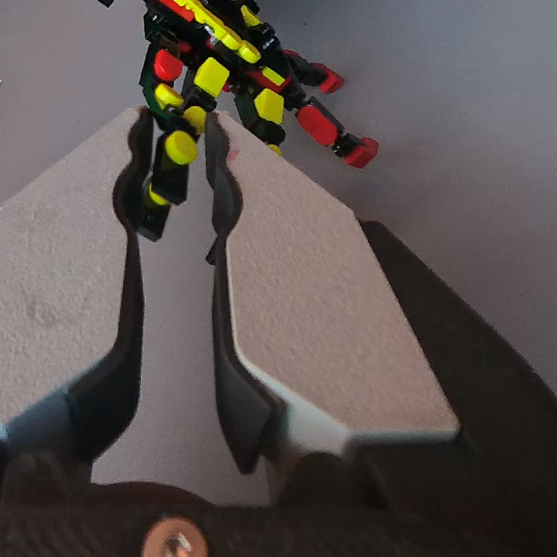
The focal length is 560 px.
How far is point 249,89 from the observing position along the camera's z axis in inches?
5.91

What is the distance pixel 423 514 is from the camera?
6.6 centimetres

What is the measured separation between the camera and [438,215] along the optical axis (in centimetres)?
21.2

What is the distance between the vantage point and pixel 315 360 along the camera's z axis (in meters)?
0.077

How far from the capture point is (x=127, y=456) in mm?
172

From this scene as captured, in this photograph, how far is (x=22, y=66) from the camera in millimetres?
244

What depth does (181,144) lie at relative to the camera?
0.129 meters
